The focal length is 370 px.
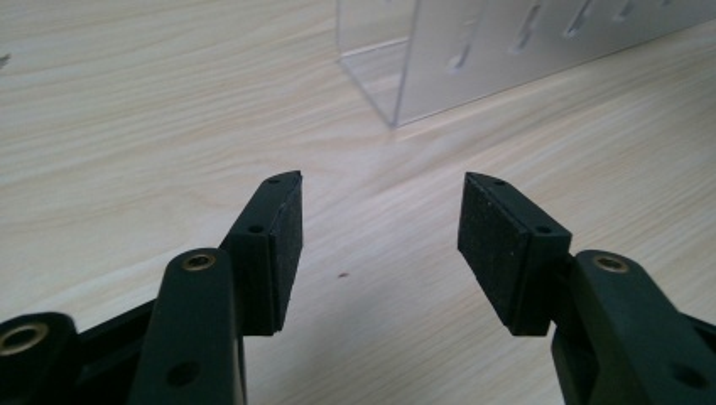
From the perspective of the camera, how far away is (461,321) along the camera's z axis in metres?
0.136

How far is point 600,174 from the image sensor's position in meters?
0.184

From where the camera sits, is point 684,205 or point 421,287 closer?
point 421,287

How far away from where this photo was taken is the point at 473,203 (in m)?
0.098

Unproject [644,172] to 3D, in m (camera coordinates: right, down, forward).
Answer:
(0.149, -0.015, 0.187)

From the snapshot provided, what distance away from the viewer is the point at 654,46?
0.252 m

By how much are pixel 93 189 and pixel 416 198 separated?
141 millimetres

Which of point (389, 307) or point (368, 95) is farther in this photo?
point (368, 95)

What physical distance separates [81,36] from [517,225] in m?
0.263

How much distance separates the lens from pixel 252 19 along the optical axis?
23.9cm

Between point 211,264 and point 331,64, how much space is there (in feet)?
0.578

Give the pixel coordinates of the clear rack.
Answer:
[473, 59]

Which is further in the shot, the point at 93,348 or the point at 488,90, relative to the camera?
the point at 488,90

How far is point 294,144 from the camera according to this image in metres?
0.180

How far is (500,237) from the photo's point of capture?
0.275 feet

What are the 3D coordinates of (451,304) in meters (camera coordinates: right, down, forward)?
(0.037, 0.039, 0.140)

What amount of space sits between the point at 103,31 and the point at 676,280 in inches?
12.87

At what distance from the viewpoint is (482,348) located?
0.131 metres
